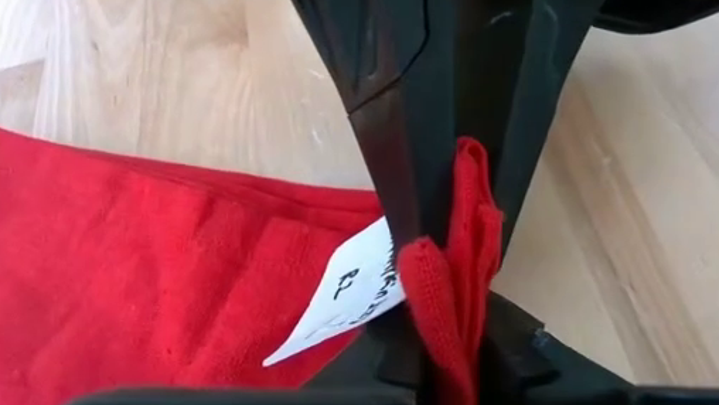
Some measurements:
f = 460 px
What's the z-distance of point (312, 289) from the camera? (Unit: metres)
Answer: Approx. 0.138 m.
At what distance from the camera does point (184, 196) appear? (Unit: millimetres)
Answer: Approx. 162 mm.
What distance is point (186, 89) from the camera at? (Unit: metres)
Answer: Approx. 0.191 m.
